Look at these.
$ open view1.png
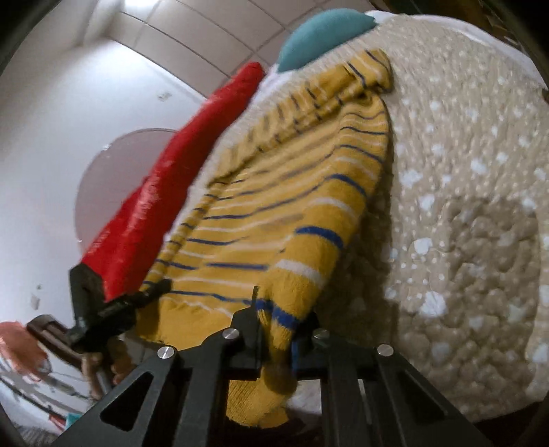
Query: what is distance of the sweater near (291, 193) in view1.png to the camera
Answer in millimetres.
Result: 213 millimeters
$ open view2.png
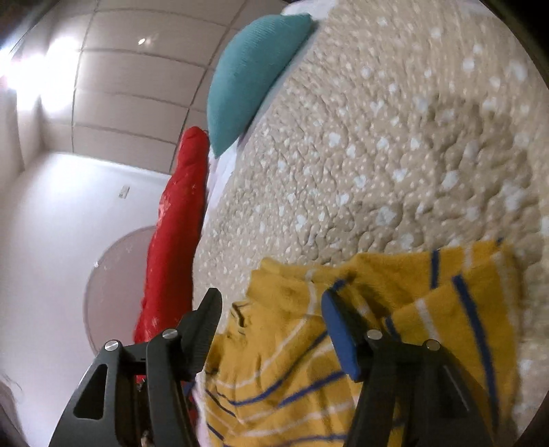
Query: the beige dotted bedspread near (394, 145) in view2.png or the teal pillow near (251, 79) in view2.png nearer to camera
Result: The beige dotted bedspread
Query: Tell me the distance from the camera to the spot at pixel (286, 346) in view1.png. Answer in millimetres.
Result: 78 millimeters
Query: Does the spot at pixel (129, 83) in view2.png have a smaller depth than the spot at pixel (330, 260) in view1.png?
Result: No
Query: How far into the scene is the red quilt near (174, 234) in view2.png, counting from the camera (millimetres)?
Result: 667 millimeters
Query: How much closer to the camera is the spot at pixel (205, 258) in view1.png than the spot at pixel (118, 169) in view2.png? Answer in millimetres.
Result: 1420 millimeters
